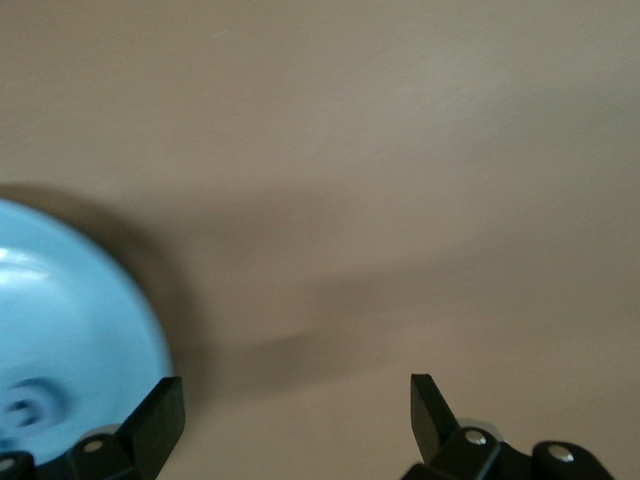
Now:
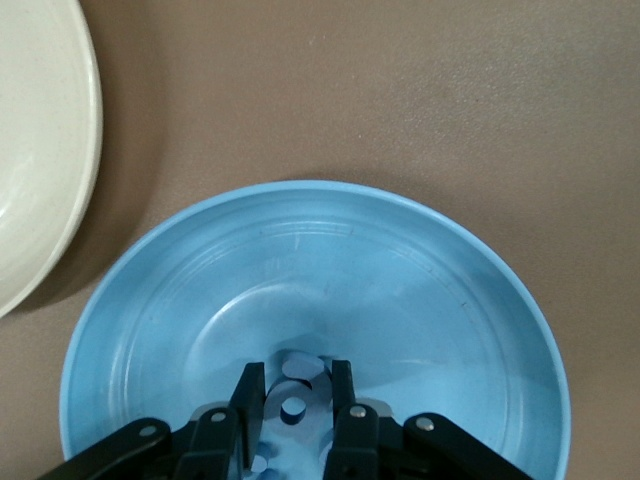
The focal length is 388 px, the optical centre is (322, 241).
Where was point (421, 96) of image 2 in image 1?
[108, 139]
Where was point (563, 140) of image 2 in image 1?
[214, 189]
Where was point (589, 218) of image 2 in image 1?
[232, 249]
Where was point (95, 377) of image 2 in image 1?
out of view
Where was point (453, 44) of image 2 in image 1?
[134, 104]
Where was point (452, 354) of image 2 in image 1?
[117, 336]
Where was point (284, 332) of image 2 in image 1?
out of view
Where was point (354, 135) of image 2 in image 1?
[54, 160]
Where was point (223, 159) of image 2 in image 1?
out of view
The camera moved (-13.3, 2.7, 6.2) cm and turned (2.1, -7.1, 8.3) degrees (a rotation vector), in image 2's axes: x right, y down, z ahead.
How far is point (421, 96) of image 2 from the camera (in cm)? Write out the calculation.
Same point in image 1: (108, 139)
Lens distortion: small
Without the rotation = (108, 139) rotated by (-2.1, 7.1, -8.3) degrees = (158, 186)
Parallax in x = 158 − 421 = -263 px
Pixels from centre = 158 − 322 = -164 px
Depth = (focal length × move right − pixels from centre × move ahead) / parallax = (388 × (-13.3) − (-164) × 6.2) / (-263) = (-5160.4 − (-1016.8)) / (-263) = -4143.6 / (-263) = 15.8 cm
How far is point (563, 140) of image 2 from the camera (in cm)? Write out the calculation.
Same point in image 1: (214, 189)
Lens distortion: small
Without the rotation = (214, 189) rotated by (-2.1, 7.1, -8.3) degrees = (259, 217)
Parallax in x = 259 − 563 = -304 px
Pixels from centre = 259 − 322 = -63 px
Depth = (focal length × move right − pixels from centre × move ahead) / parallax = (388 × (-13.3) − (-63) × 6.2) / (-304) = (-5160.4 − (-390.6)) / (-304) = -4769.8 / (-304) = 15.7 cm
